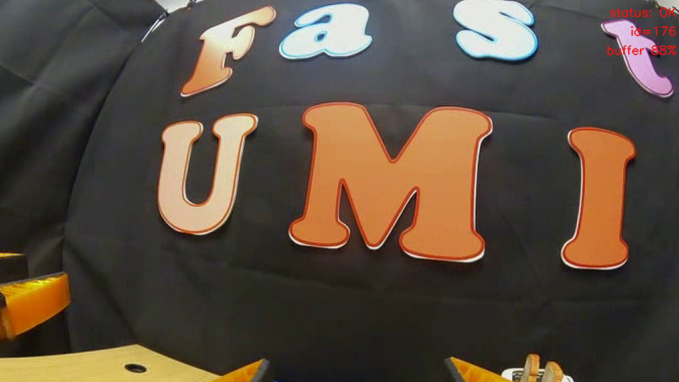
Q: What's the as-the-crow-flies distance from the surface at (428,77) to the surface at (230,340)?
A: Roughly 26.7 in.
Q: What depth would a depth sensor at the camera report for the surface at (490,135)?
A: Roughly 19.1 in.
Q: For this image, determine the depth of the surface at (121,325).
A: Roughly 24.6 in.
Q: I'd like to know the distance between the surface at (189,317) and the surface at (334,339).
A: Roughly 12.7 in.
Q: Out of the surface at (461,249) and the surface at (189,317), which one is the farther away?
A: The surface at (189,317).
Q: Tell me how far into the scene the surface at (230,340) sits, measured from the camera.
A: Roughly 21.7 in.
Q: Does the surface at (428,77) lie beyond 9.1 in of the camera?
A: Yes.
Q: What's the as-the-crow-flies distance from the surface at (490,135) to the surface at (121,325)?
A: Roughly 37.2 in.
